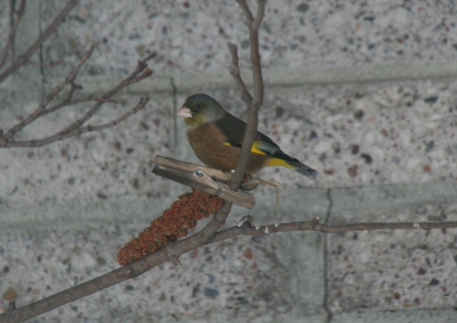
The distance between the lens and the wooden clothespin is 0.61 m.
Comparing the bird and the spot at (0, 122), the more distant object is the spot at (0, 122).
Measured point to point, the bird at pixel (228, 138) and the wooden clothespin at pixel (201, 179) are 0.13 m apart.
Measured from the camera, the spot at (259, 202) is 0.83 m away.
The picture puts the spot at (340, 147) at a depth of 0.82 m.
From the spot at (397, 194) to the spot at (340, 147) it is 0.07 m.
